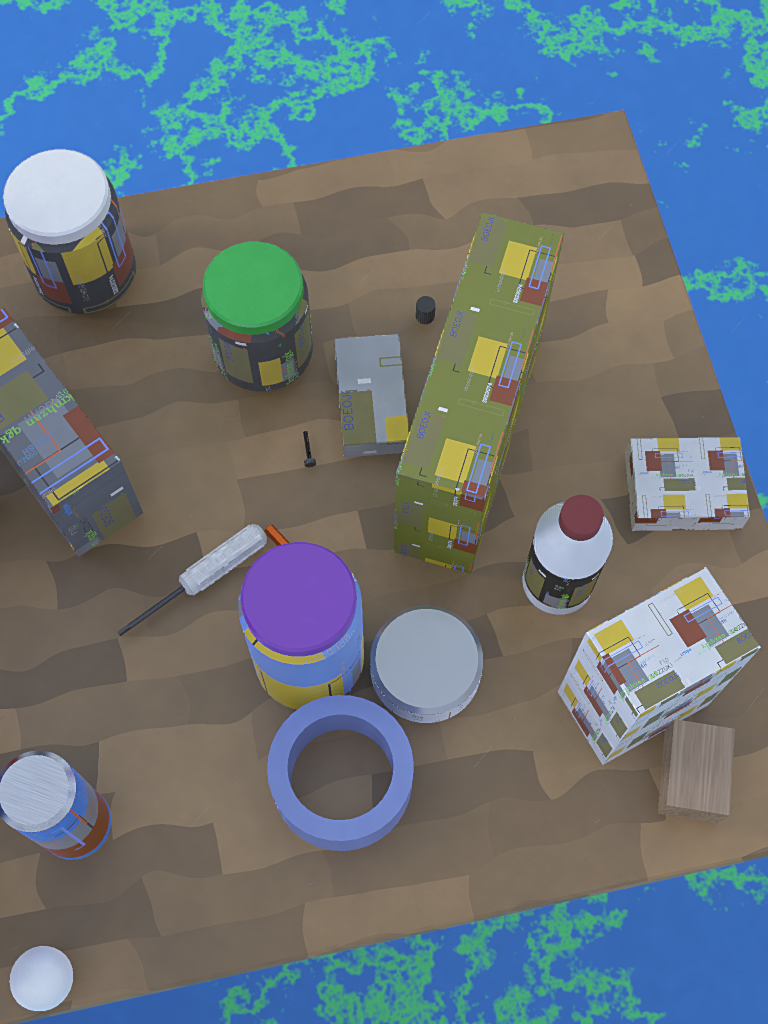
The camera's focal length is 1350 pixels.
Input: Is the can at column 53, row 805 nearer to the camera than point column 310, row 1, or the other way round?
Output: the can at column 53, row 805
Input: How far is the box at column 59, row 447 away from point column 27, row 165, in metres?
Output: about 0.245 metres
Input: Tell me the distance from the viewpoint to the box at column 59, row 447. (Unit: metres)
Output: about 0.999 metres
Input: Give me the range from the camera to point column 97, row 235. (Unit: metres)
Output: about 1.072 metres
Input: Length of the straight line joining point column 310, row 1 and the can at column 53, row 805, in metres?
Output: about 1.705 metres
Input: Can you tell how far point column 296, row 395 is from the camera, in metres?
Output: about 1.131 metres
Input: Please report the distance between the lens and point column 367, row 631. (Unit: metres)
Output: about 1.053 metres
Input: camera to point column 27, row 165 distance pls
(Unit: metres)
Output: about 1.075 metres
